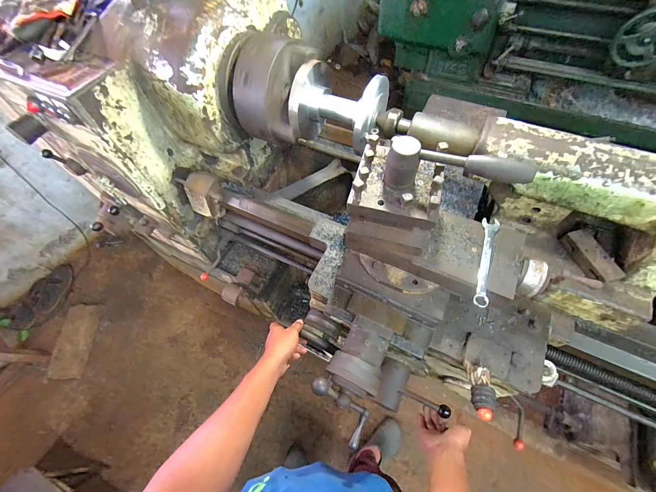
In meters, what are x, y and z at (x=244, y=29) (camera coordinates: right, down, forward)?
(-0.184, -0.476, 0.623)

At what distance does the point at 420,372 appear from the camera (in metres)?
0.695

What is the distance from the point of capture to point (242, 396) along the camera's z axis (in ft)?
1.542

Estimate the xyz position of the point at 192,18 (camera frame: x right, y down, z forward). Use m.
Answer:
(-0.271, -0.455, 0.569)

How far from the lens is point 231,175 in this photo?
2.758 ft

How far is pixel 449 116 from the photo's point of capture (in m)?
0.814

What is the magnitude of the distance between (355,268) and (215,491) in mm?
402

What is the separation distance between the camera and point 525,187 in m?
0.536

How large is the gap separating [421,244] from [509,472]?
1163mm

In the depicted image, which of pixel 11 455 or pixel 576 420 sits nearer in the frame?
pixel 576 420

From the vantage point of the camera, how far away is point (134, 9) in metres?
0.573

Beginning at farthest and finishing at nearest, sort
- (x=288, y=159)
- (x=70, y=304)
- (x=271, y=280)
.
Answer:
1. (x=70, y=304)
2. (x=271, y=280)
3. (x=288, y=159)

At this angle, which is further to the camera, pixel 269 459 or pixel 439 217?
pixel 269 459

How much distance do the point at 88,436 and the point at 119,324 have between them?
0.512m

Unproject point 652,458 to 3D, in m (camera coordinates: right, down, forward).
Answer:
(0.942, 0.614, 0.823)

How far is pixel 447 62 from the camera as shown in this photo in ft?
5.455

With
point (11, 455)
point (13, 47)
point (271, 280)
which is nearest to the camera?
point (13, 47)

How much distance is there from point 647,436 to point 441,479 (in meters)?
0.848

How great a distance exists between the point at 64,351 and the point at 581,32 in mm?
3051

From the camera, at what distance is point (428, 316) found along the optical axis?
54.3cm

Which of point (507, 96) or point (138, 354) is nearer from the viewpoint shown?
point (138, 354)

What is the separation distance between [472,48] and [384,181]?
5.166ft

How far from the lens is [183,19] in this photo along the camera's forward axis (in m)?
0.569
